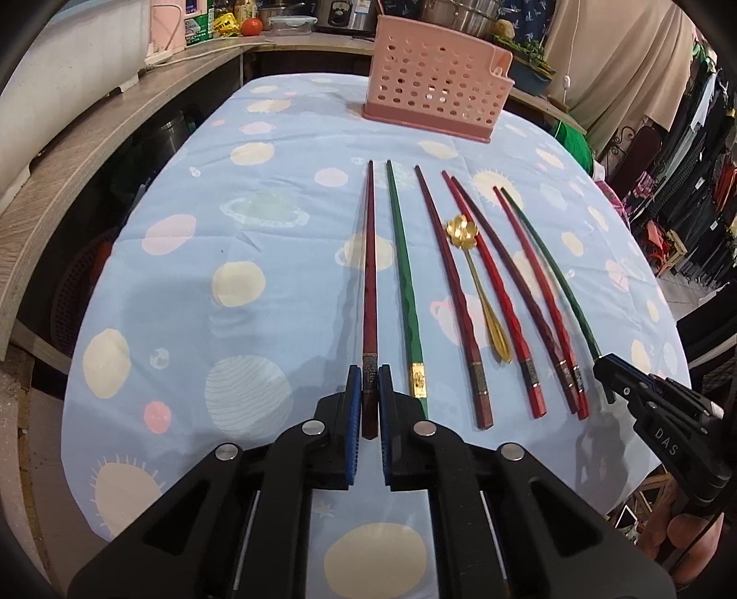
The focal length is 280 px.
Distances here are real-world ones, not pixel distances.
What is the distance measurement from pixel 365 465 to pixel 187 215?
21.5cm

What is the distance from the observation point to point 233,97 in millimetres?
324

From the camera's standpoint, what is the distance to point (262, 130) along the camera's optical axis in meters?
0.264

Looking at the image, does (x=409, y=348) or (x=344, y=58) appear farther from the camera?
(x=344, y=58)

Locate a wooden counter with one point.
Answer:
(69,161)

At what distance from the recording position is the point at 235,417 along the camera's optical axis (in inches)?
4.90

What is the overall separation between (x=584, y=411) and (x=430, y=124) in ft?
1.180

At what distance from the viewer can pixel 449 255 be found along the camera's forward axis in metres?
0.200

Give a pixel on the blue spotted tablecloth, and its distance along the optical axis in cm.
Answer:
(184, 299), 15.1 cm

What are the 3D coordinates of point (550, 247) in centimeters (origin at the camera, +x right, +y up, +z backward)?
(17.9, 5.1, -23.7)

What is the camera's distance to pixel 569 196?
30.9 centimetres

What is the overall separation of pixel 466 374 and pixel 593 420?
0.396ft

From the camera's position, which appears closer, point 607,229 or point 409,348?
point 409,348

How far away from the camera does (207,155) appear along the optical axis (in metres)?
0.229

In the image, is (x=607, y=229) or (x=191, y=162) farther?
(x=607, y=229)

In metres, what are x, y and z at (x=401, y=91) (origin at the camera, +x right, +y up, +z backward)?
(0.039, 0.257, -0.281)

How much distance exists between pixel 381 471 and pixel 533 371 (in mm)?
115

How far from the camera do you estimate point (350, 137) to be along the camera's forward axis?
0.275 m

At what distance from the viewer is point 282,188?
21.4cm

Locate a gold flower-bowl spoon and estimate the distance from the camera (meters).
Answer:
(478, 285), 0.194 meters

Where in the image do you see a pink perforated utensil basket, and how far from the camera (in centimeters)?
(438,96), 28.0 centimeters
